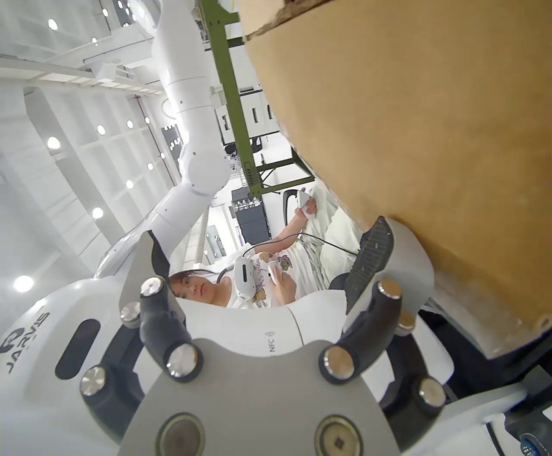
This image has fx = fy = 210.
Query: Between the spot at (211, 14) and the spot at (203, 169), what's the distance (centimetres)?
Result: It's about 56.0 cm.
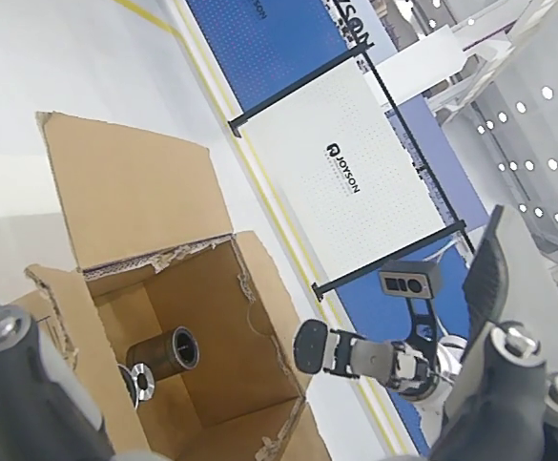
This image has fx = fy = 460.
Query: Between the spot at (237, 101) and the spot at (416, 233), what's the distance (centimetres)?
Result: It's about 162.5 cm.
